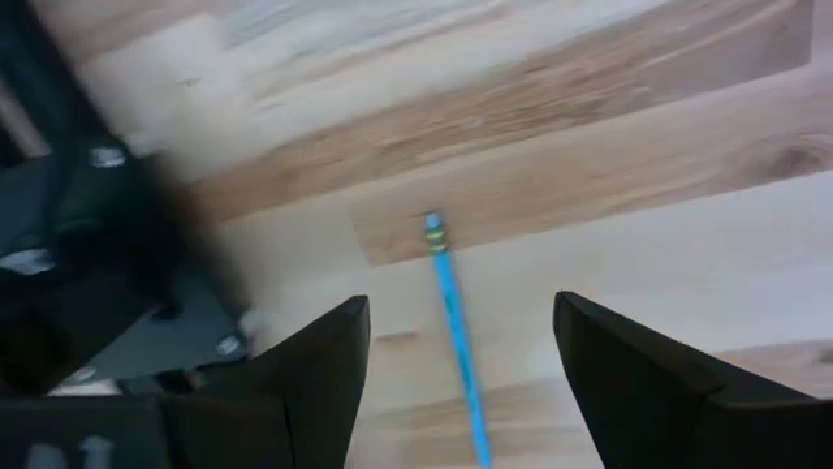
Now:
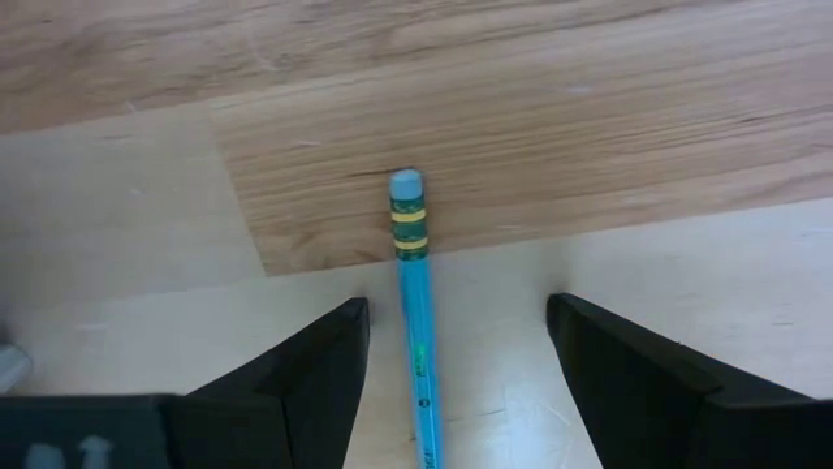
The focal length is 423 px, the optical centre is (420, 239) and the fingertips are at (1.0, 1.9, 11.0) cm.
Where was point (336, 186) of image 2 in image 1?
[401, 222]
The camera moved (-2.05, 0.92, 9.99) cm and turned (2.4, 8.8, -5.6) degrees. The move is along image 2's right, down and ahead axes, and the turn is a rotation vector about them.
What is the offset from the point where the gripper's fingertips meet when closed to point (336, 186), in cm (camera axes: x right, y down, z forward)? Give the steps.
Same point in image 1: (401, 222)
Lens distortion: small
Without the rotation = (401, 222) rotated by (-2.4, -8.8, 5.6) degrees = (336, 235)
Parallax in y = 235 − 186 = 49 px
Pixels from centre = 235 − 239 = -4 px
Depth = (focal length × move down − pixels from centre × move ahead) / parallax = (423 × 0.92 − (-4) × 9.99) / 49 = (389.16 − (-39.96)) / 49 = 429.12 / 49 = 8.8 cm
Right of the camera = (x − centre x) × depth / focal length = (336 − 420) × 8.8 / 423 = -1.7 cm
Down from the camera = (y − centre y) × depth / focal length = (186 − 239) × 8.8 / 423 = -1.1 cm
From the fingertips = (right, down, depth) − fingertips = (-1.7, -1.1, 8.8) − (1.0, 1.9, 11.0) = (-2.7, -3.0, -2.2) cm
Between the fingers? no
